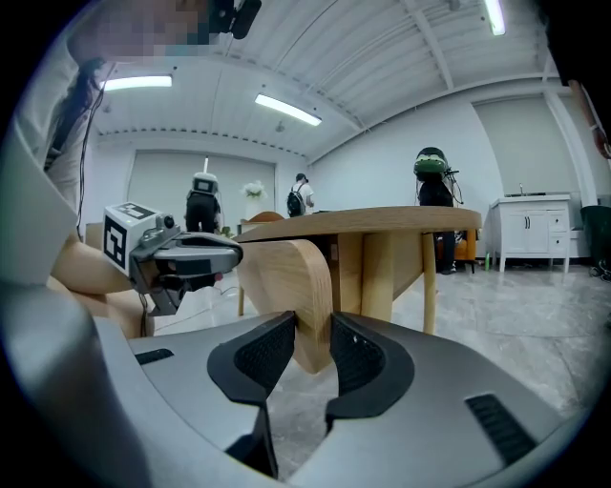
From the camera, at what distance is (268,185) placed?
3.50 metres

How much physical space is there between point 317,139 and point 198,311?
3.86 metres

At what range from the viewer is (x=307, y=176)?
4.00 metres

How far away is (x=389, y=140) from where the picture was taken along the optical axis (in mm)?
2174

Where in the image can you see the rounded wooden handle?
(286, 281)

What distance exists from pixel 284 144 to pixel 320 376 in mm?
4106

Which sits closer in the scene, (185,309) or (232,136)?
(185,309)

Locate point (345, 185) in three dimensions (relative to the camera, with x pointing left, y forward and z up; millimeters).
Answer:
(-751, 3079, 1307)

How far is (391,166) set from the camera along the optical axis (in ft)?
7.30

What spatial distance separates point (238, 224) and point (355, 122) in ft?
10.86

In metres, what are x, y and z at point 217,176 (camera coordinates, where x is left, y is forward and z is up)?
(2.158, 2.769, 1.517)

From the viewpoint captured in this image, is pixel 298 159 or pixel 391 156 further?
pixel 298 159

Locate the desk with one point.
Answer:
(382, 221)

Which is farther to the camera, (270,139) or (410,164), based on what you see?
(270,139)

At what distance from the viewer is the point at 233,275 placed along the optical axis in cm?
180.1

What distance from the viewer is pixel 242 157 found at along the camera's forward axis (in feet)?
9.74

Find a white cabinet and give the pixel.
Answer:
[531,230]

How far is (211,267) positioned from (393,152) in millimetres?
3070

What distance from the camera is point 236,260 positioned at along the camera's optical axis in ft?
0.48

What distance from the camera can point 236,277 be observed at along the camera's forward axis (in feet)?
5.59
